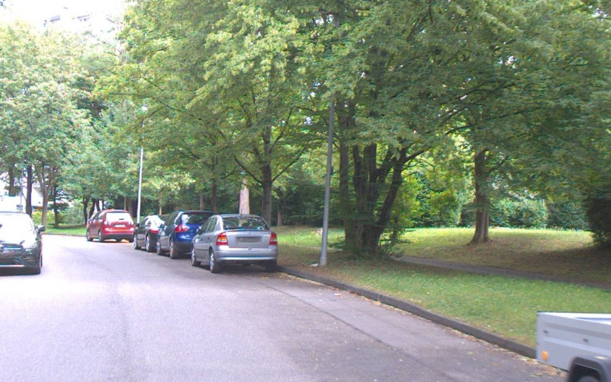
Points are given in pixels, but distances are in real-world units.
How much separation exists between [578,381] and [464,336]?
213 inches

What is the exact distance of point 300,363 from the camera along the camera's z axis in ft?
29.9

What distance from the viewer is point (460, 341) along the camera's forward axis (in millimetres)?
11054

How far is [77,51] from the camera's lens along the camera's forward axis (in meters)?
70.9

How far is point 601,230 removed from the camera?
29.4m

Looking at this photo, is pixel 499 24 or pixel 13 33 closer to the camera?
pixel 499 24

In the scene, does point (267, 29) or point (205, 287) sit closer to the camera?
point (205, 287)

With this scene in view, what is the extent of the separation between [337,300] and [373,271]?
434cm

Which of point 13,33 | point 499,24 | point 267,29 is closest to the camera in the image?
point 499,24

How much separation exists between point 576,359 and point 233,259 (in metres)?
16.2

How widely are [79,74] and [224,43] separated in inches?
2199

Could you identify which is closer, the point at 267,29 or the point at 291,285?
the point at 291,285

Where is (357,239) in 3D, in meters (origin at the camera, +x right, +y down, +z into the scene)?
(1.53, 1.39, 27.17)

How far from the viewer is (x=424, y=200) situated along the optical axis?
148 feet

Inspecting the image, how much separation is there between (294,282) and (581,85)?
715 cm

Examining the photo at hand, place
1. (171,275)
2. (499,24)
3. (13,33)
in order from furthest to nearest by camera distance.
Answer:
1. (13,33)
2. (171,275)
3. (499,24)

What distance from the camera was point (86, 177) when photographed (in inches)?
2473

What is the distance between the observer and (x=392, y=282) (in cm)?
1672

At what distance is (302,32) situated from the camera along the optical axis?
20082 mm

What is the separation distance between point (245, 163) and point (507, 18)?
70.4 feet

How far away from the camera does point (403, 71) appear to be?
23.4 meters

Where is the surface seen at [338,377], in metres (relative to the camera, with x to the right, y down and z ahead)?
(0.31, 1.66, 8.45)

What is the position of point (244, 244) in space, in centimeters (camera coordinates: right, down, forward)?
(-150, 126, 2215)
